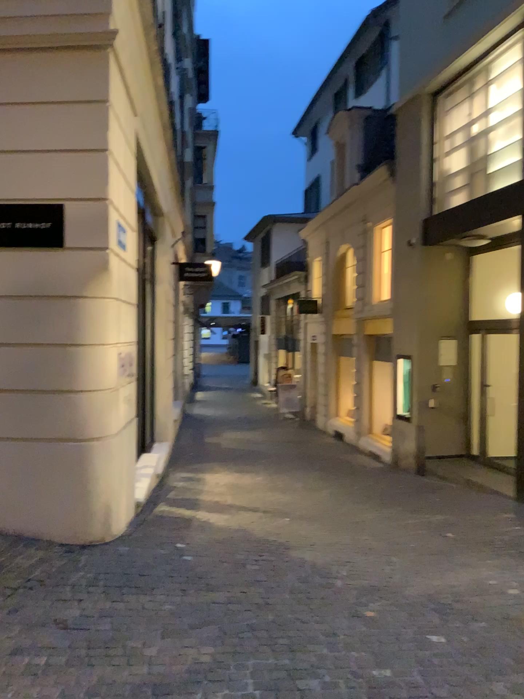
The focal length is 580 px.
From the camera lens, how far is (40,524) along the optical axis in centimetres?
460

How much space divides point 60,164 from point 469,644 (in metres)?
4.33

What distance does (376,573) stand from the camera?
14.2ft

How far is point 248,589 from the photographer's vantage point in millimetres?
3832

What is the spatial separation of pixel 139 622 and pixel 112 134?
11.5ft

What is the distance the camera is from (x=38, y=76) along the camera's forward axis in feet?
14.9

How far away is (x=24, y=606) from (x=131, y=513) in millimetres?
1617

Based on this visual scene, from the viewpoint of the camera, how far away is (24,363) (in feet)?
15.2

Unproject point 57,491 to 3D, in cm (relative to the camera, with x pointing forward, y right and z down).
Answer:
(460, -162, 119)

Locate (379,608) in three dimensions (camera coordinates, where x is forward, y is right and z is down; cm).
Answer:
(361, 74, 167)

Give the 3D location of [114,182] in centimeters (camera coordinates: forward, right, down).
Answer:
(456, -116, -125)

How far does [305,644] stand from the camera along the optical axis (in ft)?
10.1

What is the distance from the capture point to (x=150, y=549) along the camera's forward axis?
4.39 m

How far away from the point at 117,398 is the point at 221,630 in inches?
84.2

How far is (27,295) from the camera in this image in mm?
4609

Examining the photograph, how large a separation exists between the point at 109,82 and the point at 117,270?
4.85ft

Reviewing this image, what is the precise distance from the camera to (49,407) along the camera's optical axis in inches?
181
